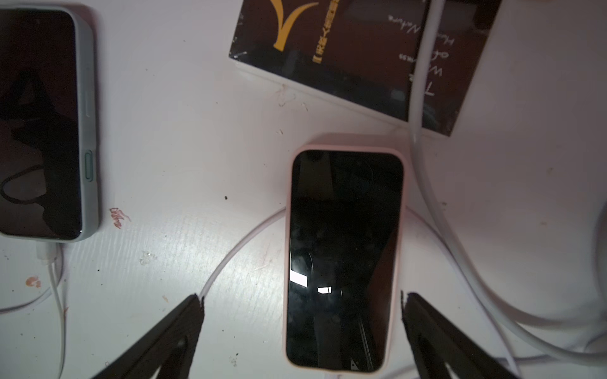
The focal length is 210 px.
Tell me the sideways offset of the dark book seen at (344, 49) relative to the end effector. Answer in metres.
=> right: 0.026 metres
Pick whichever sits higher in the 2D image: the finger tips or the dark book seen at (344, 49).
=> the dark book seen at (344, 49)
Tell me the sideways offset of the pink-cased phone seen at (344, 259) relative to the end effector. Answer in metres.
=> right: 0.029 metres
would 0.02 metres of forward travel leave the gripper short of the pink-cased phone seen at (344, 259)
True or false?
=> true
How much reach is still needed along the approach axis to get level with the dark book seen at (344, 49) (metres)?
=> 0.087 metres
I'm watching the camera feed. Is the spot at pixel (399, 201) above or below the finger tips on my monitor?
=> above
